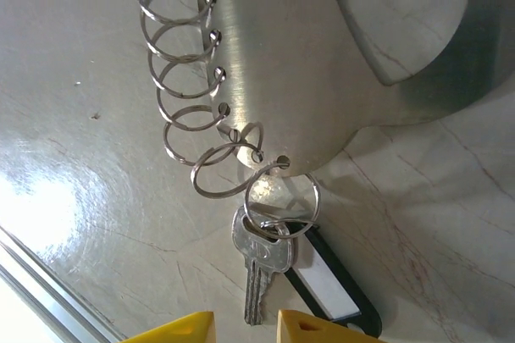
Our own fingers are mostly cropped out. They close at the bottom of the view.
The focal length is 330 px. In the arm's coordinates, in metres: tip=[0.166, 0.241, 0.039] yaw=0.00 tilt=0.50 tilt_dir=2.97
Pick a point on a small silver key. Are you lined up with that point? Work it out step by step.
Small silver key: at (259, 254)
Where the gripper would land: (285, 275)
Error right in the picture ≈ -0.010 m
Error up in the picture ≈ 0.006 m
Picture right, in the arm's axes = (cos(yaw), sin(yaw)) = (cos(0.00), sin(0.00)) = (1.000, 0.000)
Picture up, in the arm's axes = (-sin(yaw), cos(yaw)) = (0.000, 1.000)
Move = error right * picture right + error up * picture up = -0.010 * (1.000, 0.000) + 0.006 * (0.000, 1.000) = (-0.010, 0.006) m
Goal = tip + move = (0.166, 0.241) + (-0.010, 0.006) = (0.156, 0.247) m
Distance to move = sqrt((-0.010)^2 + 0.006^2) = 0.012 m
Lined up (within 0.02 m)? 0.012 < 0.02, so yes
